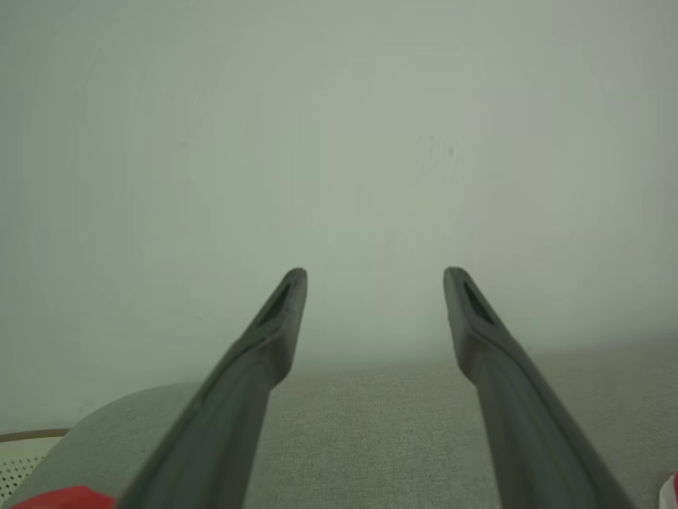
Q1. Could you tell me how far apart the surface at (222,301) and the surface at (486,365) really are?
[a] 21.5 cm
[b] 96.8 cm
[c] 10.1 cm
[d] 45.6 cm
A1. d

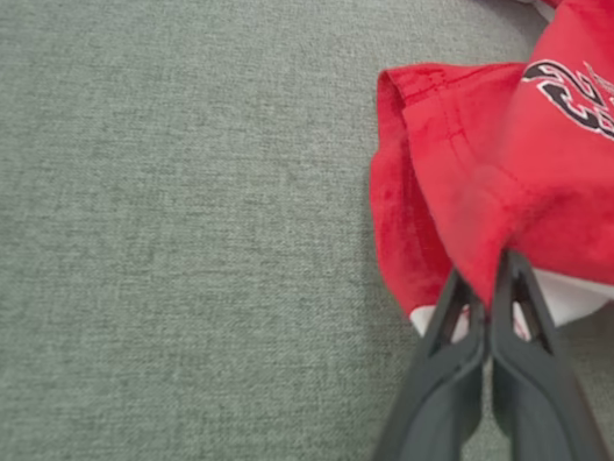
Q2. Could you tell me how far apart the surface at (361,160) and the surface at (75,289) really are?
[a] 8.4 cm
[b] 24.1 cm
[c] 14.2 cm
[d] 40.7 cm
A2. a

